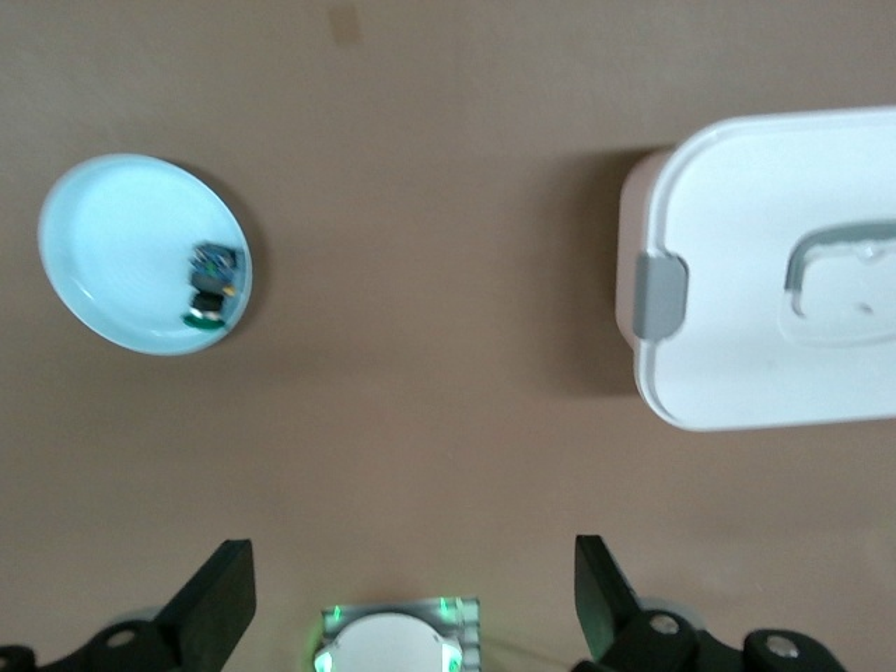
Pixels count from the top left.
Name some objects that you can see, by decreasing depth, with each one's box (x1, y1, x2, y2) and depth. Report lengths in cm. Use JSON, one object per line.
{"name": "light blue plate", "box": [39, 154, 252, 356], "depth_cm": 50.5}
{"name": "white plastic storage box", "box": [617, 108, 896, 430], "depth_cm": 38.6}

